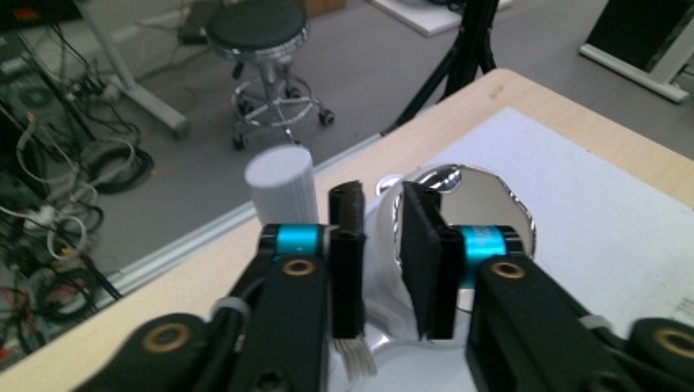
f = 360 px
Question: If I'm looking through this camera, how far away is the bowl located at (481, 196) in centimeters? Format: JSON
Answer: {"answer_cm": 31.7}

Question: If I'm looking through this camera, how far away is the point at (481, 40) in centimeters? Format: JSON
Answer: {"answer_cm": 123.6}

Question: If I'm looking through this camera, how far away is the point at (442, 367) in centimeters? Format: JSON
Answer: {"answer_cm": 30.8}

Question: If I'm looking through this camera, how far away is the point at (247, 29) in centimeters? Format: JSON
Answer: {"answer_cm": 105.4}

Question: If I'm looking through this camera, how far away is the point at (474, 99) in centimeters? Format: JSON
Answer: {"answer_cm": 56.7}

